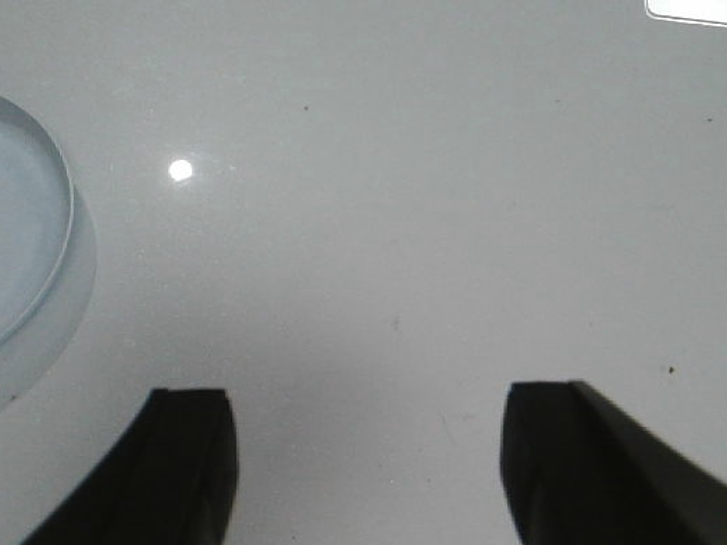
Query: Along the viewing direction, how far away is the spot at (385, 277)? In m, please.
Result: ~0.387 m
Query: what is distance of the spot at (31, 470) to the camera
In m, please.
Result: ~0.336 m
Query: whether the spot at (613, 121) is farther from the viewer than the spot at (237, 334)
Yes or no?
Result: yes
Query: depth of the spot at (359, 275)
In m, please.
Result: ~0.387 m
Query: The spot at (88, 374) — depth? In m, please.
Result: ~0.355 m
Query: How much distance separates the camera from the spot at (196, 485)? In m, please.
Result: ~0.087 m
